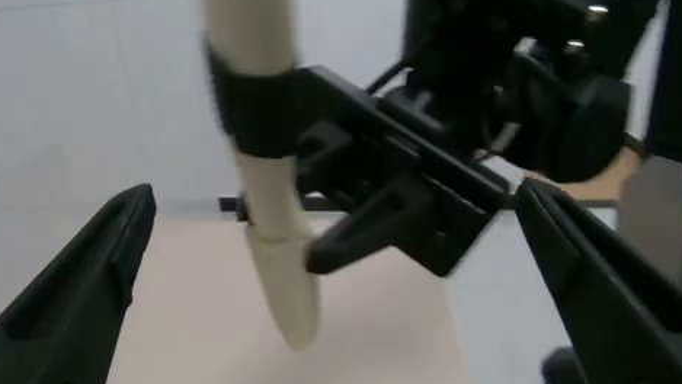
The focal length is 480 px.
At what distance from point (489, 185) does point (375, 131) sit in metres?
0.058

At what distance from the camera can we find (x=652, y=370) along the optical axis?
8.1cm

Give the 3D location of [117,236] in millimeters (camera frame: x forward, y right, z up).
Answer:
(100, -49, -10)

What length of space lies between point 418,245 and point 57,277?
0.560 feet

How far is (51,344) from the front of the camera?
0.071 meters

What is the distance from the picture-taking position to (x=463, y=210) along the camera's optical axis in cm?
21.8

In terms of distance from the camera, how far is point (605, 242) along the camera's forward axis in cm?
10.5

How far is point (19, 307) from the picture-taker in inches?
3.06

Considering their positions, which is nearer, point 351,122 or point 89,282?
point 89,282

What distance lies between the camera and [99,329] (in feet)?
0.288

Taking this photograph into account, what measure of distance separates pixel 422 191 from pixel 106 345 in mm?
155

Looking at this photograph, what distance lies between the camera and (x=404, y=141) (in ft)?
0.742

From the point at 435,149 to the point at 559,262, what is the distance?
11.8cm

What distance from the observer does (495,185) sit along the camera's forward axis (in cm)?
21.6

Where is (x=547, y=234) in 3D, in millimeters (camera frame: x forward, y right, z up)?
(118, 49, -11)
